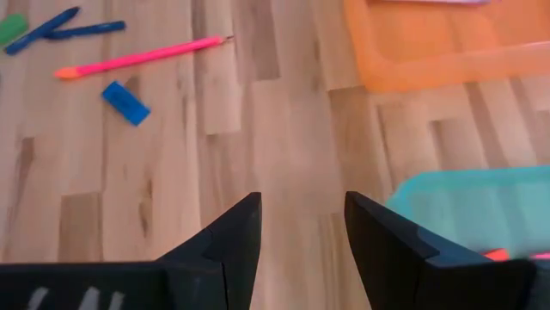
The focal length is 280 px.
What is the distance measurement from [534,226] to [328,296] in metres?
0.189

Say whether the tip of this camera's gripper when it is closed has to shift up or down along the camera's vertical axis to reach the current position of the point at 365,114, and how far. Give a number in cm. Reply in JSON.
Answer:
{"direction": "up", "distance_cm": 5.9}

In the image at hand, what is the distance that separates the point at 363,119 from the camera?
0.883 ft

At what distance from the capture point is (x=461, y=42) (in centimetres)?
28.3

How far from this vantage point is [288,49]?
289 mm

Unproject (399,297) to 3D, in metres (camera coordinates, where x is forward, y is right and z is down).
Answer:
(0.068, 0.029, 0.035)

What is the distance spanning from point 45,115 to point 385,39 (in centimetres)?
35.9

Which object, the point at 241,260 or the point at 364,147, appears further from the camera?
the point at 364,147

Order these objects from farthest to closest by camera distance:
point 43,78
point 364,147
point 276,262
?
point 43,78, point 364,147, point 276,262

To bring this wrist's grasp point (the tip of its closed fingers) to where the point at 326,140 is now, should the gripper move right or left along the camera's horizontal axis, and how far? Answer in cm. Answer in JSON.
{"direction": "right", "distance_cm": 3.3}

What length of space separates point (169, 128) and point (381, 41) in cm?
23.3

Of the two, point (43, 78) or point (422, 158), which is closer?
point (422, 158)

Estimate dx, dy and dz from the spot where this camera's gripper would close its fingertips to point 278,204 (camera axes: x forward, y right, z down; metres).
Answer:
(0.144, -0.012, 0.026)

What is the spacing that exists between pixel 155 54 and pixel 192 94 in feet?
0.202

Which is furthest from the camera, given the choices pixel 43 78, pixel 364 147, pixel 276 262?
pixel 43 78

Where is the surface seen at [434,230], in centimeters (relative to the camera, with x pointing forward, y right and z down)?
(24.3, 13.5, 6.6)

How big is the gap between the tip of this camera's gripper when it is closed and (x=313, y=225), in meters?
0.147

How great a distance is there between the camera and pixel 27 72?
29.3 cm

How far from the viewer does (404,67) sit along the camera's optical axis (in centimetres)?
23.9

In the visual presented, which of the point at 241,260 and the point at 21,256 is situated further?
the point at 21,256

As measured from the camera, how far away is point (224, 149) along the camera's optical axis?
26.7 cm

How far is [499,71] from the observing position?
26.6 cm

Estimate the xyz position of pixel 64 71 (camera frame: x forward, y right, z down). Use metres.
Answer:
(0.287, -0.226, -0.087)

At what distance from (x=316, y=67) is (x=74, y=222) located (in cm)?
27.5

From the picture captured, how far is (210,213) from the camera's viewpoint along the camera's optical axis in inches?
9.98

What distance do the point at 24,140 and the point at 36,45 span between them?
109 millimetres

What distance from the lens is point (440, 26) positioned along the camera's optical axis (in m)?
0.289
